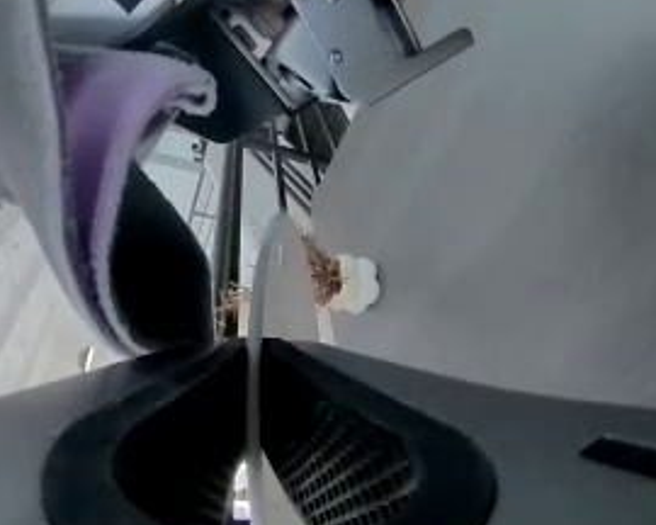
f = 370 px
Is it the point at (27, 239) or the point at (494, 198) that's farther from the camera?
the point at (27, 239)
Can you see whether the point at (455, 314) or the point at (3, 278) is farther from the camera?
the point at (3, 278)
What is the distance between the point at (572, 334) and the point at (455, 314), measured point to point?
~18 cm
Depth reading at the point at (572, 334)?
~37 cm
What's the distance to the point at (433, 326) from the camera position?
~58 cm
